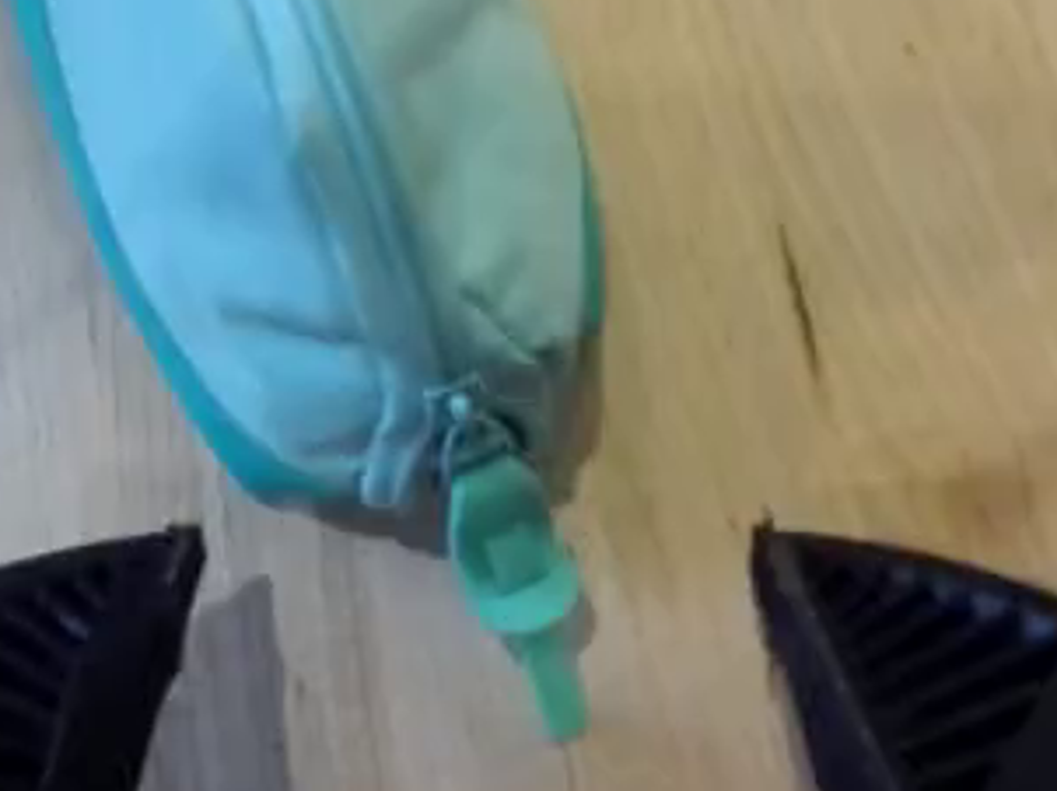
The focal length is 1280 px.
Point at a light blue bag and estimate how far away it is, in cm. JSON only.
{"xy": [299, 78], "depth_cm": 16.7}
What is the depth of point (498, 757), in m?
0.23
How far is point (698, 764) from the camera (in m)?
0.22
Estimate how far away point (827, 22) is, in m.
0.26
